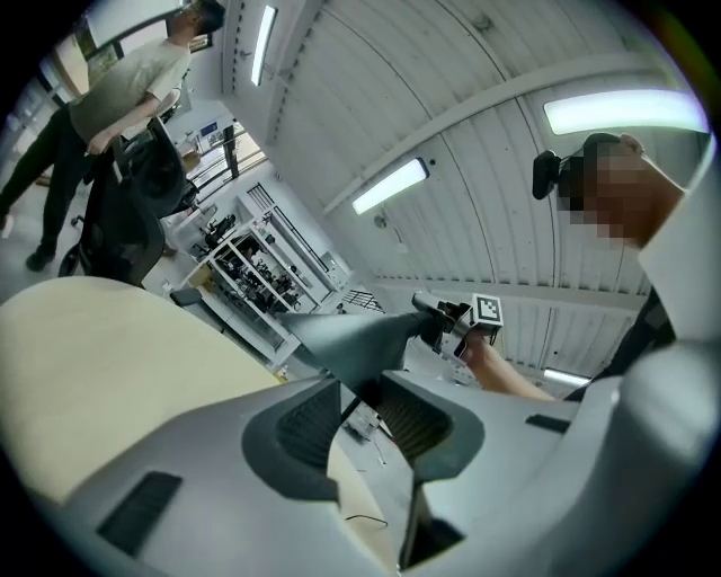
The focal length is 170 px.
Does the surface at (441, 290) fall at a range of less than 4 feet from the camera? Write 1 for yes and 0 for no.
0

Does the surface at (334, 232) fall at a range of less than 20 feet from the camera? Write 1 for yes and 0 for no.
1

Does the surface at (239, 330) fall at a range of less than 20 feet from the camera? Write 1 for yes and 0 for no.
1

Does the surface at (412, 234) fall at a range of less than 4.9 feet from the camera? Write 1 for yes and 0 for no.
0

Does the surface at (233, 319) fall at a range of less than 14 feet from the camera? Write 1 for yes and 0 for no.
1

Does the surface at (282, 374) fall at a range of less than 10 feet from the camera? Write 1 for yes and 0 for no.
1

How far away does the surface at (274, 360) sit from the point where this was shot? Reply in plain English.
That's 9.1 feet.

